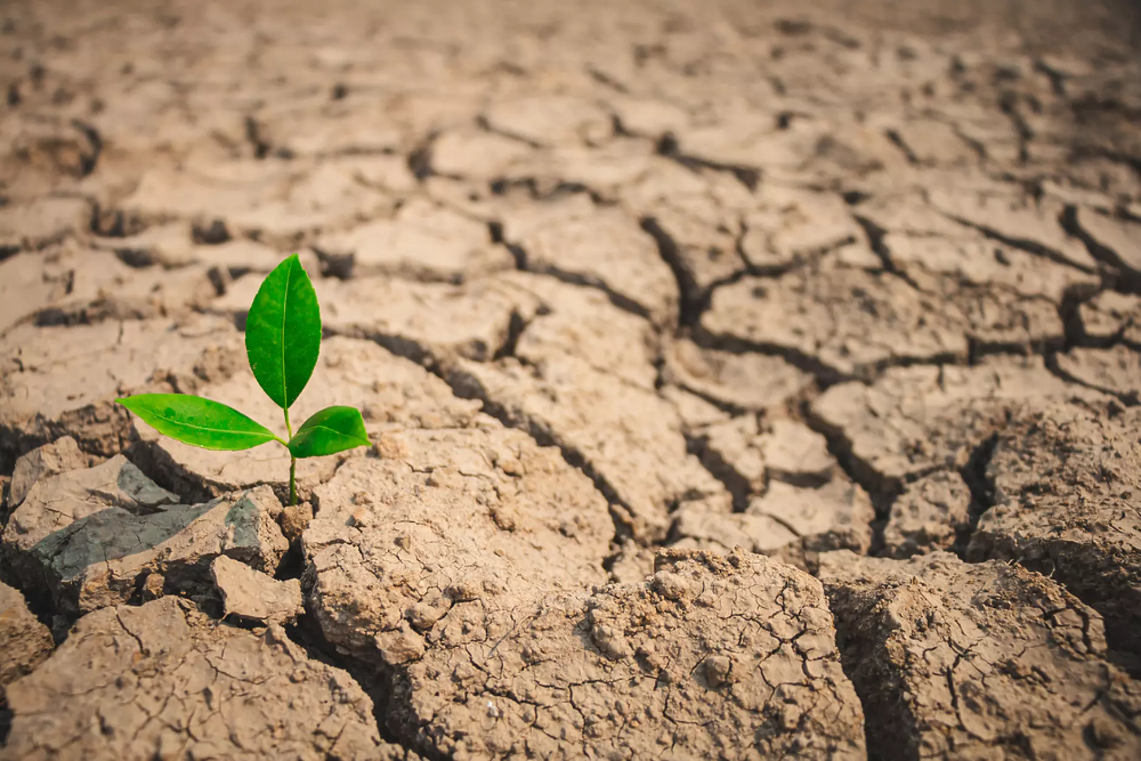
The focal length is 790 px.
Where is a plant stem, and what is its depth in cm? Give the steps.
Position in the image: (291, 463)
Opposite edges: (287, 408), (294, 504)
Size in the image = √((294 - 287)² + (504 - 408)²) = 96 px
True size ≈ 3.2 cm
Distance from the camera = focal length · true size / size in the image = 790 · 3.2 / 96 = 26.3 cm
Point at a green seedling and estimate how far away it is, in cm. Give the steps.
Position in the image: (276, 378)
Opposite edges: (203, 448), (320, 309)
Size in the image = √((320 - 203)² + (448 - 309)²) = 182 px
True size ≈ 5.7 cm
Distance from the camera = focal length · true size / size in the image = 790 · 5.7 / 182 = 24.7 cm
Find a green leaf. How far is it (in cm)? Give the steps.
Position in the image: (199, 421)
Opposite edges: (115, 399), (280, 439)
Size in the image = √((280 - 115)² + (439 - 399)²) = 170 px
True size ≈ 5.2 cm
Distance from the camera = focal length · true size / size in the image = 790 · 5.2 / 170 = 24.2 cm
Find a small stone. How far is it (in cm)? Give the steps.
Position in the image: (256, 592)
Opposite edges: (210, 571), (304, 612)
Size in the image = √((304 - 210)² + (612 - 571)²) = 103 px
True size ≈ 3.1 cm
Distance from the camera = focal length · true size / size in the image = 790 · 3.1 / 103 = 23.8 cm
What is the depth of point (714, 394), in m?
0.37
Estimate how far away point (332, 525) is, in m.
0.27
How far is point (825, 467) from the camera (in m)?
0.34
